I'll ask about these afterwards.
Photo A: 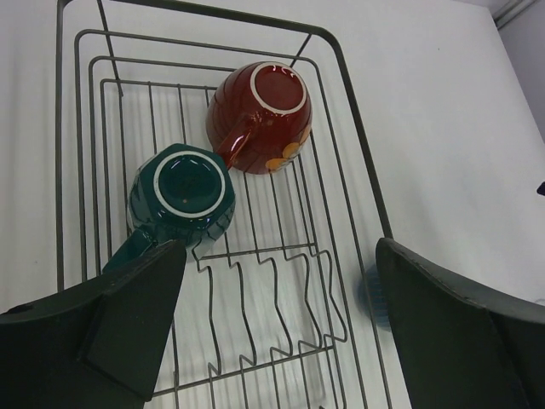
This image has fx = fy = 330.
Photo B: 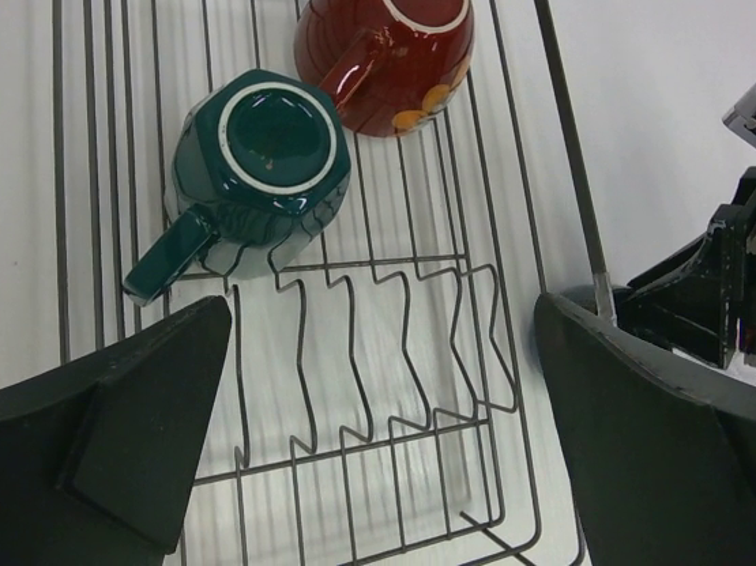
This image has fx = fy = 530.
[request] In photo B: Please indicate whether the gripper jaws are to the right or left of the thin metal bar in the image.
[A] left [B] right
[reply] [B]
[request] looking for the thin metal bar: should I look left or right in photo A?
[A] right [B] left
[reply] [B]
